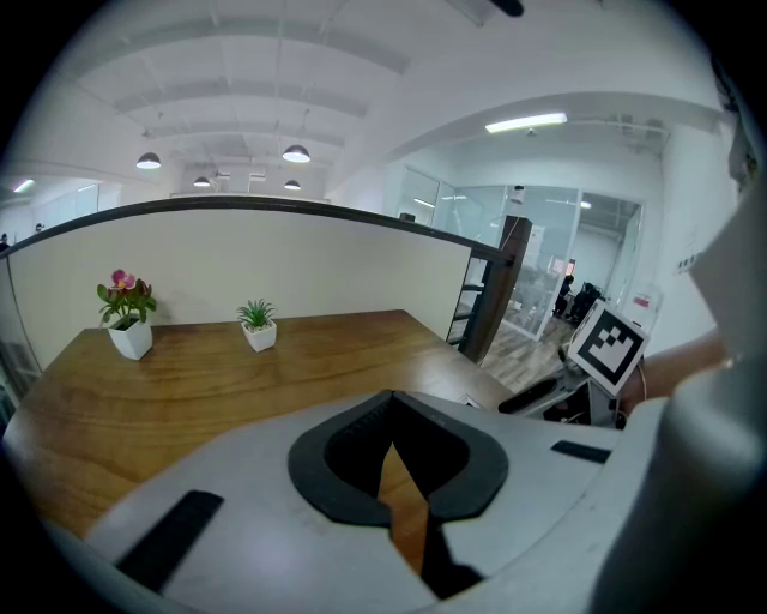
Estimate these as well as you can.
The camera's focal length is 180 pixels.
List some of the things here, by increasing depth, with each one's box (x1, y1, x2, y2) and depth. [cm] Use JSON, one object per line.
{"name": "small green succulent plant", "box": [237, 300, 276, 332], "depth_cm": 28.1}
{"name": "dome pendant lamp", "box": [283, 144, 310, 163], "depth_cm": 231.7}

